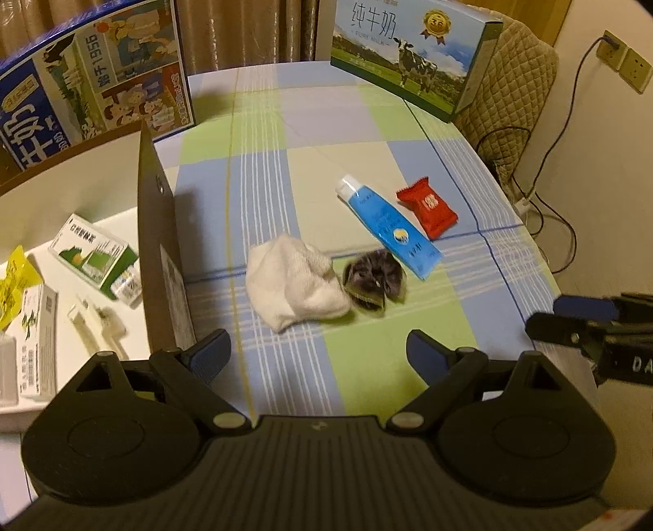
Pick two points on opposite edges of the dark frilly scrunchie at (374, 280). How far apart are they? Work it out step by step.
Real size ≈ 4.8 cm
Endpoints: (358, 256), (387, 299)
Size in pixels = √((387 - 358)² + (299 - 256)²) = 52 px
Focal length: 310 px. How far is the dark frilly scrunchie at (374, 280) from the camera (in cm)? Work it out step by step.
Depth = focal length × real size / size in pixels = 310 × 4.8 / 52 = 28.6 cm
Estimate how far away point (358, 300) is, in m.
0.293
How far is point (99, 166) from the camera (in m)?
0.252
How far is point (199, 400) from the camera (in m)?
0.066
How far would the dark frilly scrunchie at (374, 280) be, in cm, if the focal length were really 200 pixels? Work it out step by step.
Depth = focal length × real size / size in pixels = 200 × 4.8 / 52 = 18.5 cm
